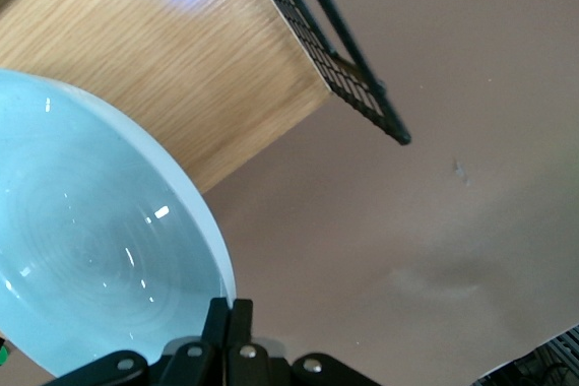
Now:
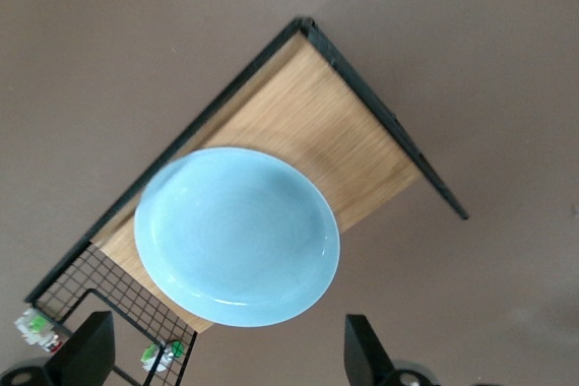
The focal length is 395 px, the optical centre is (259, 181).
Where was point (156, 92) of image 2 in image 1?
out of view
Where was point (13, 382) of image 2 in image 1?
on the gripper
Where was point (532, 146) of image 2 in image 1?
[425, 93]
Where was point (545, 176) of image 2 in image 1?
[435, 127]
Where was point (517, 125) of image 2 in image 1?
[413, 67]
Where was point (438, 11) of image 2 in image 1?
out of view
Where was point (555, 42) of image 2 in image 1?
out of view
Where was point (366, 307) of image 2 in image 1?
[244, 280]
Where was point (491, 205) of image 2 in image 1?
[381, 159]
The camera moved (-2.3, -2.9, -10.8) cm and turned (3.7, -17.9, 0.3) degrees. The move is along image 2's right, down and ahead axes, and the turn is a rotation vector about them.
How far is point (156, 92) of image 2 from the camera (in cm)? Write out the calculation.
Match in image 1: out of view, so can't triangulate
Estimated depth ≈ 48.1 cm
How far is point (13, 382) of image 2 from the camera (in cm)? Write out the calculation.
Match in image 1: it moves with the camera, so can't triangulate
Estimated depth ≈ 10.3 cm
